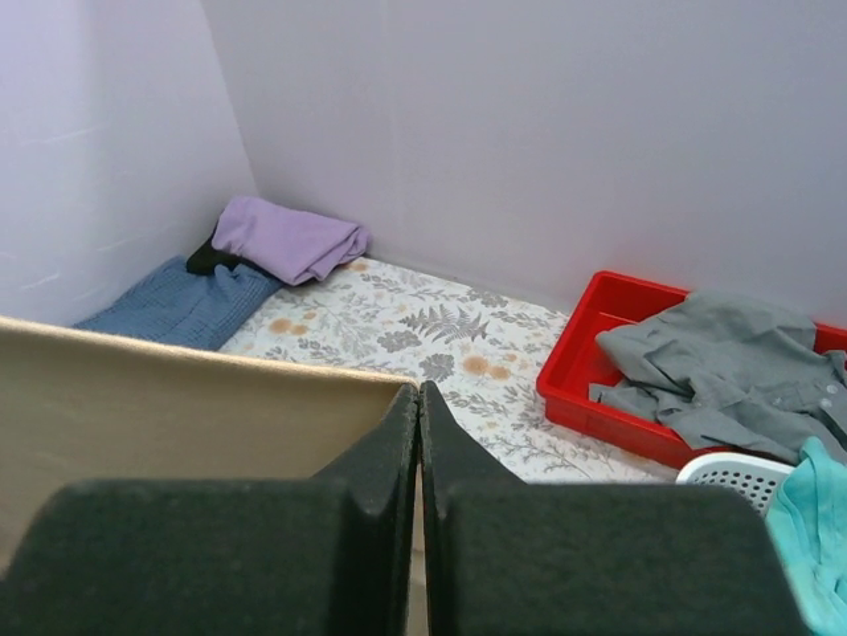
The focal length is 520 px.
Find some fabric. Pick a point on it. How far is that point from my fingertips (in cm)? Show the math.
Where the fingertips would meet: at (419, 391), depth ≈ 14.9 cm
Fabric: at (295, 244), depth ≈ 97.5 cm
Ahead = object depth - fingertip depth = 97.5 - 14.9 = 82.6 cm
Right of the fingertips ≈ -23.9 cm
Down from the fingertips ≈ -16.8 cm
Total distance = √(ahead² + right² + down²) = √(82.6² + (-23.9)² + (-16.8)²) = 87.6 cm
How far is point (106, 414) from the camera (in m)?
0.174
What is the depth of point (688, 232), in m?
0.749
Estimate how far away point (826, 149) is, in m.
0.612
